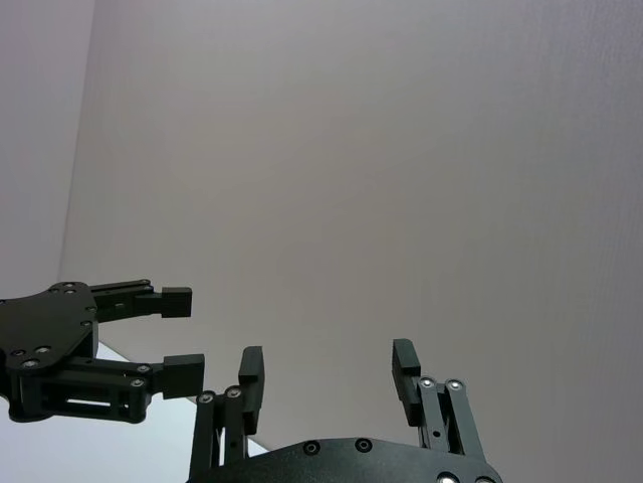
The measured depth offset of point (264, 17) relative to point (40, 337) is 11 inches.
